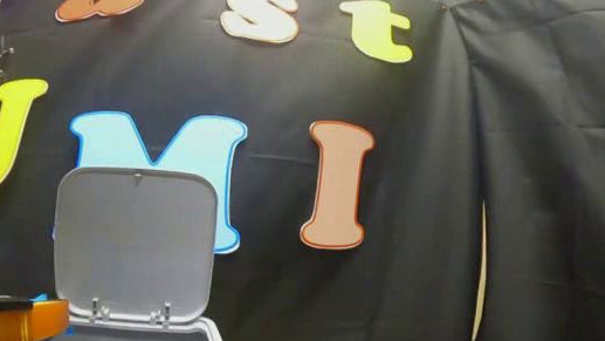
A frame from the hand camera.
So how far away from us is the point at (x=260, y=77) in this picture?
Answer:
It's roughly 0.777 m from the lens.
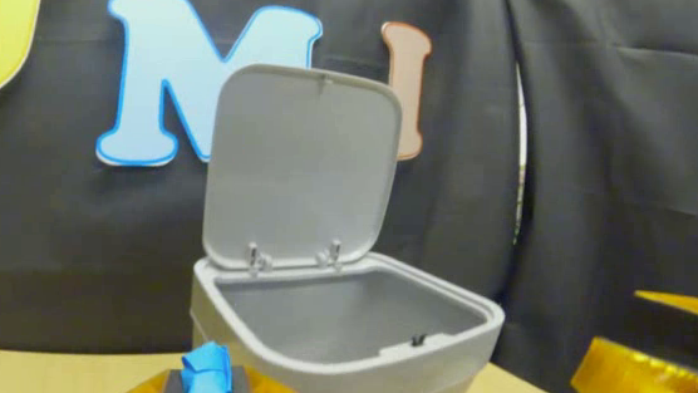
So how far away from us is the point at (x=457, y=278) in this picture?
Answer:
It's roughly 0.971 m from the lens.
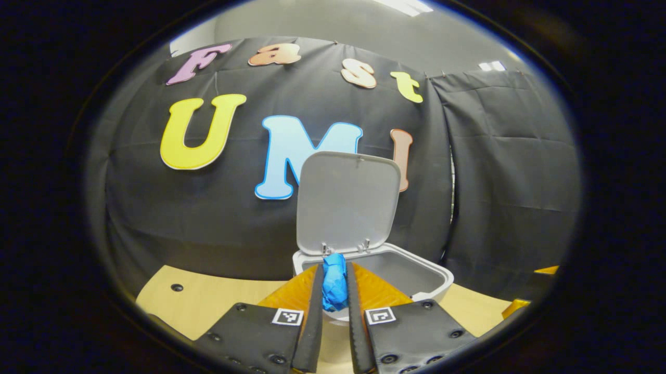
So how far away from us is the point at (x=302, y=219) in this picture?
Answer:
It's roughly 0.294 m from the lens.
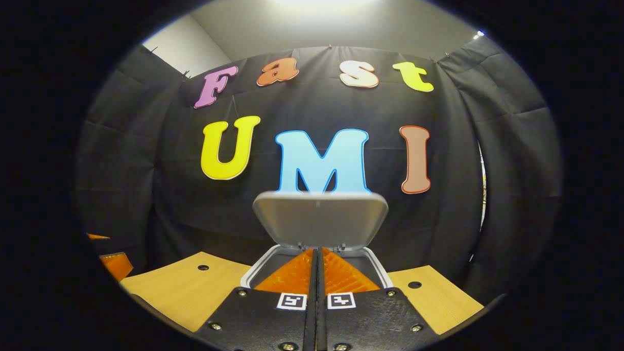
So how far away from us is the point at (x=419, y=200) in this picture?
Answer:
It's roughly 0.535 m from the lens.
